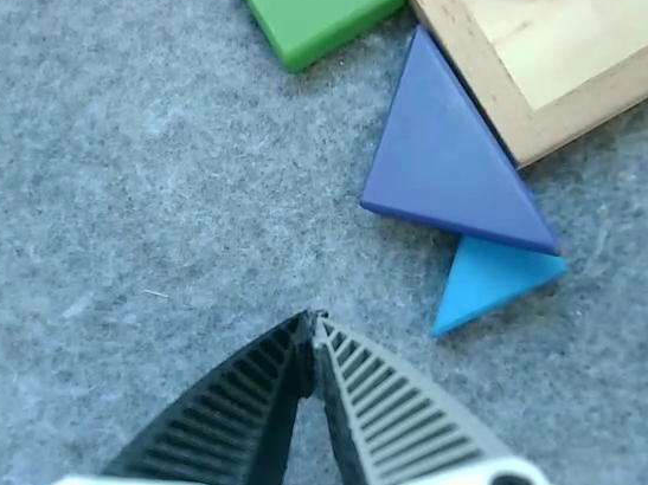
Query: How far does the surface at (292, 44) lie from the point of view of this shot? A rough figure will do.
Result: 13 centimetres
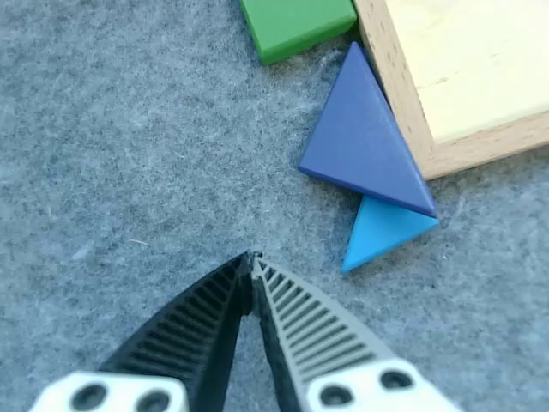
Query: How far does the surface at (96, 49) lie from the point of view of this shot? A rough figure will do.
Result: 15 centimetres
